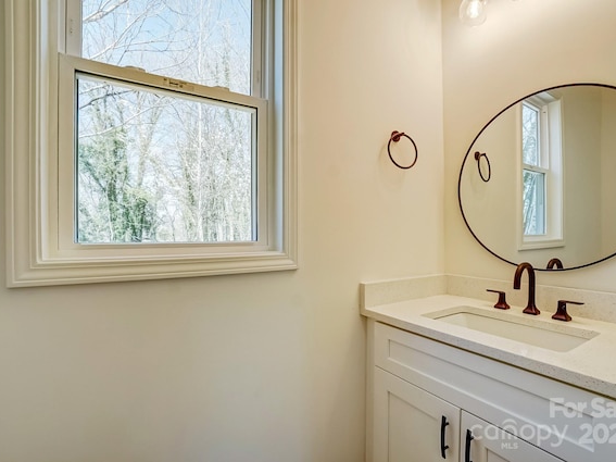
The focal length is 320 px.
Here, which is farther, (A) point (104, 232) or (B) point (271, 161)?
(B) point (271, 161)

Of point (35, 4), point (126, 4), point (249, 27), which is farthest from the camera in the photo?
point (249, 27)

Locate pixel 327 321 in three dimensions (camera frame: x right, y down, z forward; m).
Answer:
(0.08, 0.37, 1.30)

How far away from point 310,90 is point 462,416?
4.15ft

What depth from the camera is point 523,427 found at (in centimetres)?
85

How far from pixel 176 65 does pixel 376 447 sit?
5.44 feet

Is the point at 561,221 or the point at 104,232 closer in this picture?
the point at 104,232

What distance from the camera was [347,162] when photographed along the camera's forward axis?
134 cm

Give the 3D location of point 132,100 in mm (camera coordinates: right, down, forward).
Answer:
(-563, -418, 1030)

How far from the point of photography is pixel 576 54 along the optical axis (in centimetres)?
122

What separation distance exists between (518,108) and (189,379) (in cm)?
171

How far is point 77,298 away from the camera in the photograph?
88 centimetres

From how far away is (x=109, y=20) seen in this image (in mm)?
1006

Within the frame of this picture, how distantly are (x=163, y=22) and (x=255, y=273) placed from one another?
3.00 feet

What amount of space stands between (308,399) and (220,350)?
43 centimetres

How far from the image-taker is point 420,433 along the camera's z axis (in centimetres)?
112

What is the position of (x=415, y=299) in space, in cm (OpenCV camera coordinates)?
(52, 33, 152)

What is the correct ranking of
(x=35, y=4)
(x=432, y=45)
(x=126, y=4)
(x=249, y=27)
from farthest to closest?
(x=432, y=45)
(x=249, y=27)
(x=126, y=4)
(x=35, y=4)

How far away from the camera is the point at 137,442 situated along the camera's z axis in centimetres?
96

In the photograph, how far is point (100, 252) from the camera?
0.96 metres

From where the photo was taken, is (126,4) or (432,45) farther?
(432,45)

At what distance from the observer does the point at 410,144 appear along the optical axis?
5.07ft

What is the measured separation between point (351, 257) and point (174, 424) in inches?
33.8
